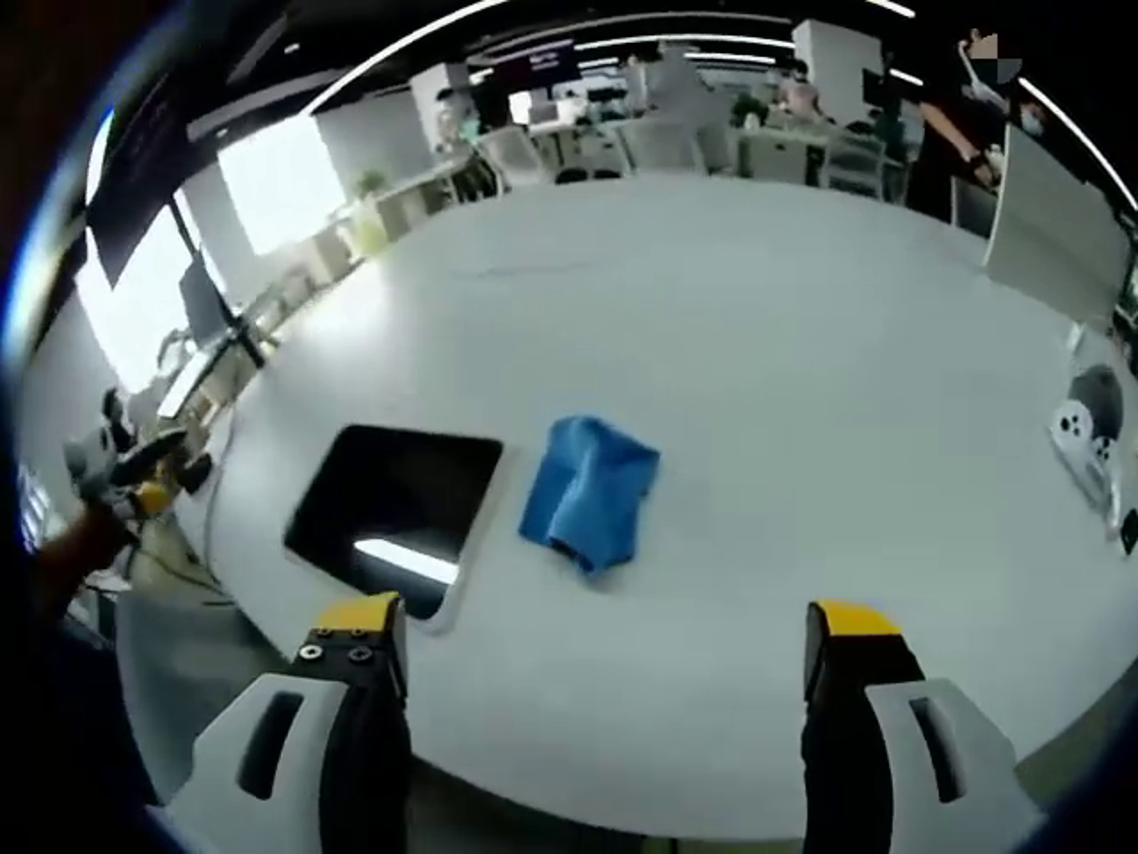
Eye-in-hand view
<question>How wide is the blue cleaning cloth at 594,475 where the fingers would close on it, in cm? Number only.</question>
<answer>7.8</answer>
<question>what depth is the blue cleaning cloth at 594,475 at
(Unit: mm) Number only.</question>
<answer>253</answer>
